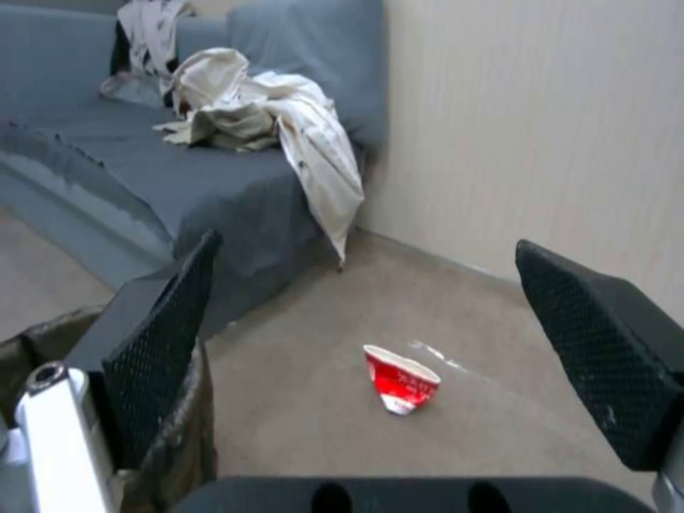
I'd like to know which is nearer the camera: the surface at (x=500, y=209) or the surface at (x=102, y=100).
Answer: The surface at (x=500, y=209)
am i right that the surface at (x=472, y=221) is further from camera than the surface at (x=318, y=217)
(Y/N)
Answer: Y
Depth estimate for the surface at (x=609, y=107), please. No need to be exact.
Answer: 35 in
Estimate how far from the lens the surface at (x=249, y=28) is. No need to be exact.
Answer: 50 in
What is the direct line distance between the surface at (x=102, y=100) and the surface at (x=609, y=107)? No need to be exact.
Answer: 74 in
